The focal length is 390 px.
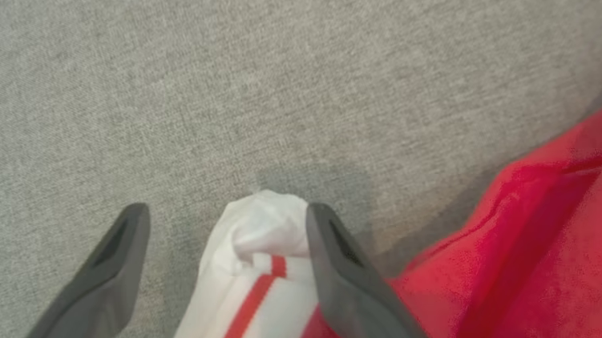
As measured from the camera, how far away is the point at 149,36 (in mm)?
144

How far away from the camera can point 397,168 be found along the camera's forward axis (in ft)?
0.44

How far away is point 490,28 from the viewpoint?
0.14m

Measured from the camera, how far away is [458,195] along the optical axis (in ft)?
0.43

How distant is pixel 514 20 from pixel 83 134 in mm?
151

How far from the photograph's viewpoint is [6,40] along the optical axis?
0.492 ft

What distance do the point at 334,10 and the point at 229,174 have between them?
0.07 meters

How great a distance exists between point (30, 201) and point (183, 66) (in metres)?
0.08

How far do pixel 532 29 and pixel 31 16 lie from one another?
7.27 inches

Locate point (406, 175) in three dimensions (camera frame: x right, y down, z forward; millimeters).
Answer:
(32, 2, 133)

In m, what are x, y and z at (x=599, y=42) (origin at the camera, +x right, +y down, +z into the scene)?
(0.087, -0.037, 0.135)

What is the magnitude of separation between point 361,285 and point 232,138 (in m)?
0.07

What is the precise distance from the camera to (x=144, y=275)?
5.26 inches

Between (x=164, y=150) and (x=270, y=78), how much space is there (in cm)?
4.6

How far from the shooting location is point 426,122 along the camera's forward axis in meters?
0.13

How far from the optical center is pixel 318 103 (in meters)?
0.14

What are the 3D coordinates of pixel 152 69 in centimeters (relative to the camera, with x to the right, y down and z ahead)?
(-5.5, -3.8, 14.2)

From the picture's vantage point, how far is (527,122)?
13.3 cm
